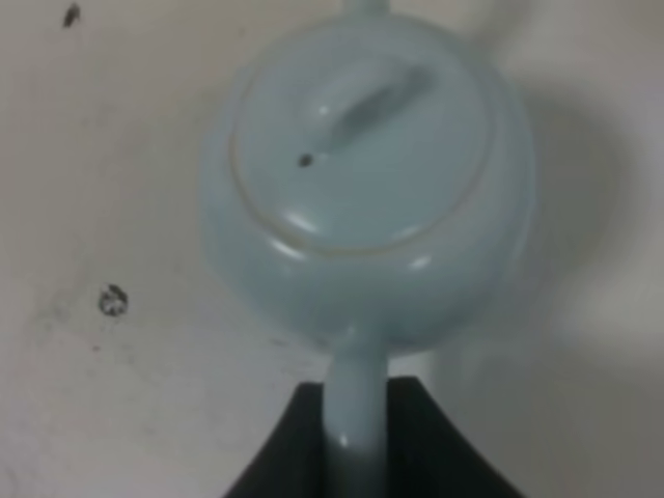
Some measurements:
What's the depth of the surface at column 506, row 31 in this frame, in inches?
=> 7.8 in
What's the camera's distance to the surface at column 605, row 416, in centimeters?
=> 16.2 cm
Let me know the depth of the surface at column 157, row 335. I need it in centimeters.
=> 19.1 cm
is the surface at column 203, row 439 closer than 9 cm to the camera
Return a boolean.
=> False
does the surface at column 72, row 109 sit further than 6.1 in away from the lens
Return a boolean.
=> True
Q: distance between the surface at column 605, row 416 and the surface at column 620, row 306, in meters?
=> 0.029 m
